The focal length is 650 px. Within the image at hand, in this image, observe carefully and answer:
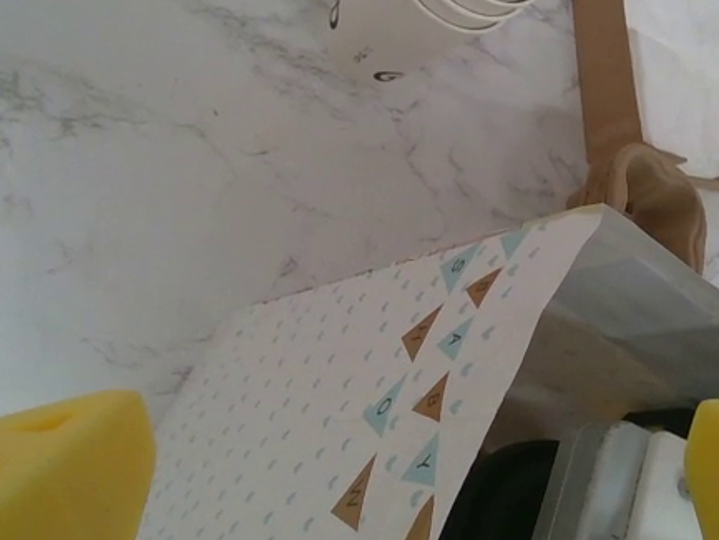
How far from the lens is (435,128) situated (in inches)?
18.12

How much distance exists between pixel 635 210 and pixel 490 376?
1.328 feet

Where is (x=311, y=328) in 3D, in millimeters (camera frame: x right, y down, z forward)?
(-18, 22, 250)

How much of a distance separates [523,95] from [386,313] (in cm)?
36.1

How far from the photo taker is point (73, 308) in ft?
1.107

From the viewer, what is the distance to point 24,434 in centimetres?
8.2

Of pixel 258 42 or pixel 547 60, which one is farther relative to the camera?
pixel 547 60

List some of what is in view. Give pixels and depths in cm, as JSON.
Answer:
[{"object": "bag wall", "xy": [367, 397], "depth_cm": 18.0}]

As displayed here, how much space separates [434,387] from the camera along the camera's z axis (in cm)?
15.6

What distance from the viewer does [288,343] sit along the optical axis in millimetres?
260

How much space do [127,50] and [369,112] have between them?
0.508ft

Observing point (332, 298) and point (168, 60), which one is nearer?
point (332, 298)

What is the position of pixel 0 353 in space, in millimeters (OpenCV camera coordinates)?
(-168, 38, 320)

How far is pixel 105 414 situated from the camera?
8.7 centimetres

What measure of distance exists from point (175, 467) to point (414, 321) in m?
0.150

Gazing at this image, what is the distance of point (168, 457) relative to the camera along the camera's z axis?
0.297 meters

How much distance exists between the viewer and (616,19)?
506mm

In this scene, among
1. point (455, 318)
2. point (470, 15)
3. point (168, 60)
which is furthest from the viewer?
point (168, 60)
